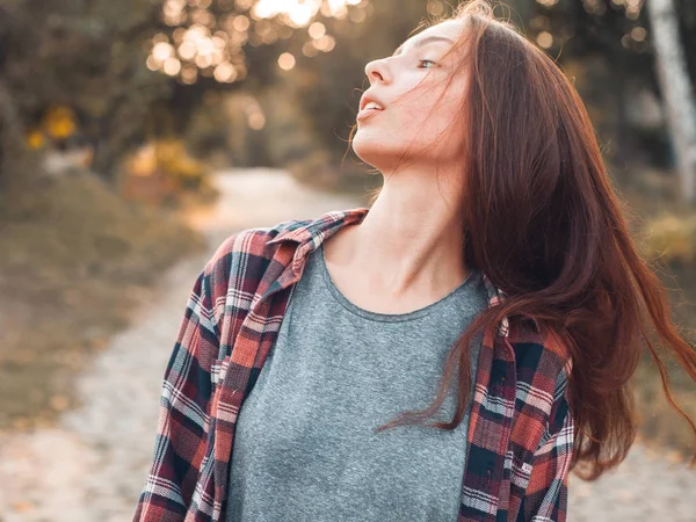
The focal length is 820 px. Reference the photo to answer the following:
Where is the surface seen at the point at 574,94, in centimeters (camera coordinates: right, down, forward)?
(56, -41, 203)

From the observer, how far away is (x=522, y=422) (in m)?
1.86

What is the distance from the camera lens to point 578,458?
2230mm

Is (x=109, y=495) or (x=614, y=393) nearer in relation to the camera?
(x=614, y=393)

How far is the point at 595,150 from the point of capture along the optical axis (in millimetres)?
2035

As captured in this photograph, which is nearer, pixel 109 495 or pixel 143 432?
pixel 109 495

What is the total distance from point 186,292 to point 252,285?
10.1 metres

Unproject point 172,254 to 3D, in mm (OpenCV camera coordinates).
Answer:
(-3037, -110, 14117)

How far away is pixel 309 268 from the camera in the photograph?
1.94m

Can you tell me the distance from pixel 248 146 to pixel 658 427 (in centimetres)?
5760

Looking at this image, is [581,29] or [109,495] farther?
[581,29]

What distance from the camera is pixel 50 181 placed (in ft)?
46.6

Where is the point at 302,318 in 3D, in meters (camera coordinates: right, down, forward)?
(-0.10, 0.13, 1.85)

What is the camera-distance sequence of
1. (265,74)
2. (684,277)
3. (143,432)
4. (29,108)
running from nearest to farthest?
(143,432) → (684,277) → (29,108) → (265,74)

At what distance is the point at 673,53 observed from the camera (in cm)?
1114

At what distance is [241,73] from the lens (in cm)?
2133

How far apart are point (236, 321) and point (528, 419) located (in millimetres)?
697

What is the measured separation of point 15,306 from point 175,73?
40.5 feet

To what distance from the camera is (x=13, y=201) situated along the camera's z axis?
12555 mm

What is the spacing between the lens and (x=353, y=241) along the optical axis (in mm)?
2045

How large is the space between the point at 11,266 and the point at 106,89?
3.62 meters

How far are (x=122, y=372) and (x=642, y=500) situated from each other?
4.67 m

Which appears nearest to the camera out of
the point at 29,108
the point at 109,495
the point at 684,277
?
the point at 109,495
